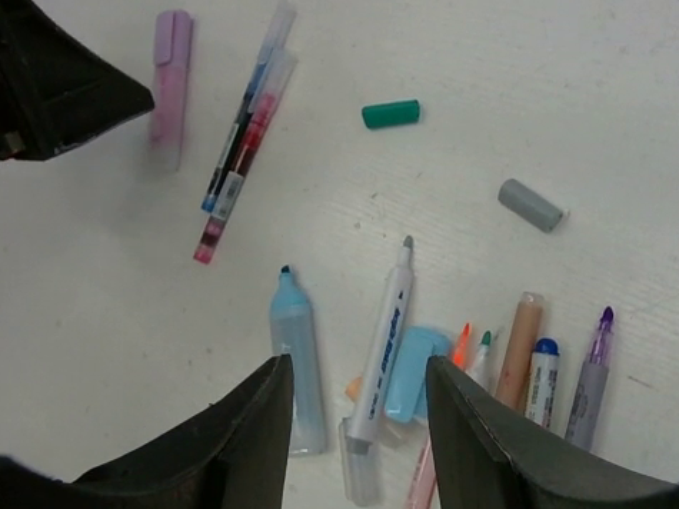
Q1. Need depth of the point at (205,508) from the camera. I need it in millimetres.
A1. Approx. 75 millimetres

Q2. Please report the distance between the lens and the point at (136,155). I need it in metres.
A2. Approx. 0.401 metres

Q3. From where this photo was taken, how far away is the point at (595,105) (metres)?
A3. Approx. 0.268 metres

